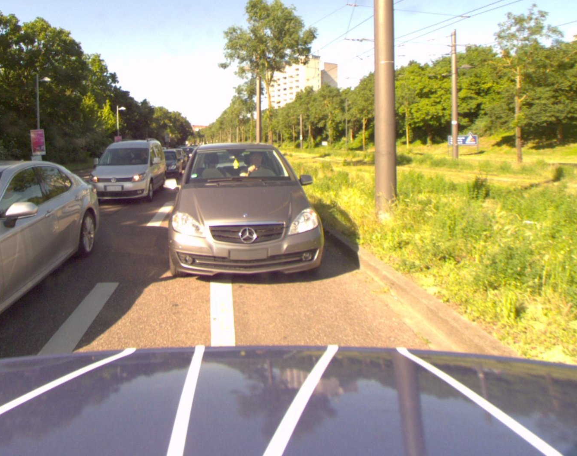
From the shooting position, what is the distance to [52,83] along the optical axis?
23.7 meters

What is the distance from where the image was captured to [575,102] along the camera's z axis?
3616 centimetres

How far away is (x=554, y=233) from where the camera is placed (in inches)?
257

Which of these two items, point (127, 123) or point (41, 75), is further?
point (127, 123)

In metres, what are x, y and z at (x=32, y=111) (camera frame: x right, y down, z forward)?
(-19.74, -8.55, 25.88)

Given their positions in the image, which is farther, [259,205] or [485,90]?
[485,90]

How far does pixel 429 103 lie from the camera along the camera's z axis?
5001 cm

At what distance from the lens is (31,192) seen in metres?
3.91

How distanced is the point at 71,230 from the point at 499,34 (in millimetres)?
22604

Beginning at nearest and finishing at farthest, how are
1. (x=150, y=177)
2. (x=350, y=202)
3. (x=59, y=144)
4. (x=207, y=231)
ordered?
1. (x=207, y=231)
2. (x=350, y=202)
3. (x=150, y=177)
4. (x=59, y=144)

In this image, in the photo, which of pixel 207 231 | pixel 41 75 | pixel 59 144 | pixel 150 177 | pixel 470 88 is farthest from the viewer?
pixel 470 88

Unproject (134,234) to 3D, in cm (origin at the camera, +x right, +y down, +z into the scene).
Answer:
(-303, 17, 732)

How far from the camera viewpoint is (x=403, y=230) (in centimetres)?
640

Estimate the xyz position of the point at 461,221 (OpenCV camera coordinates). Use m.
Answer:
(2.42, -0.16, 6.63)

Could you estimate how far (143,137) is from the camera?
6952 cm

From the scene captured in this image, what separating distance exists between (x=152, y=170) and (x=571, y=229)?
29.8 feet

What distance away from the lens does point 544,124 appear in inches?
1450

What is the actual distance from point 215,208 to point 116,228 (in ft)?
14.3

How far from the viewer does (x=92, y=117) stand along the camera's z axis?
116 feet

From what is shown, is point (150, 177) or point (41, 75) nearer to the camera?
point (150, 177)

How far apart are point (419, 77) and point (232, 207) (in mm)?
53479

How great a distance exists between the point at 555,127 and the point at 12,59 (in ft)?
162

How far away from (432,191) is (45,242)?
1024 centimetres
